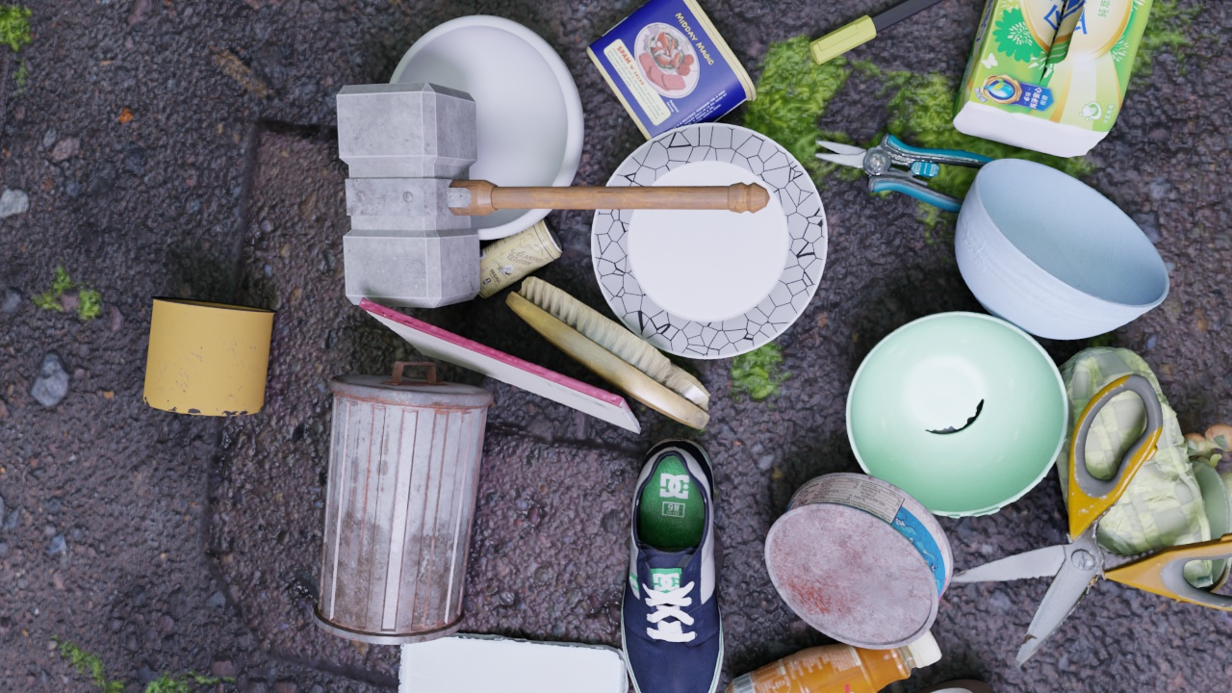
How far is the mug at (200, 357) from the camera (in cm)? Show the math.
Opposite edges: (147, 352), (268, 366)
Real span ~ 10.8 cm
Apparent span = sqrt((268 - 147)**2 + (366 - 352)**2) = 122 px
Focal length ~ 880 px
Depth = focal length * real span / apparent span = 880 * 10.8 / 122 = 77.9 cm
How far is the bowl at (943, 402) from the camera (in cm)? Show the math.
Opposite edges: (846, 414), (1068, 414)
Real span ~ 16.7 cm
Apparent span = 1068 - 846 = 222 px
Depth = focal length * real span / apparent span = 880 * 16.7 / 222 = 66.2 cm
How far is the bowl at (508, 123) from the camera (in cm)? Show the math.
Opposite edges: (438, 25), (545, 216)
Real span ~ 18.3 cm
Apparent span = sqrt((545 - 438)**2 + (216 - 25)**2) = 219 px
Depth = focal length * real span / apparent span = 880 * 18.3 / 219 = 73.5 cm
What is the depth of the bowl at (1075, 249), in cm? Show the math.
Opposite edges: (956, 260), (1163, 260)
Real span ~ 15.2 cm
Apparent span = 1163 - 956 = 207 px
Depth = focal length * real span / apparent span = 880 * 15.2 / 207 = 64.6 cm
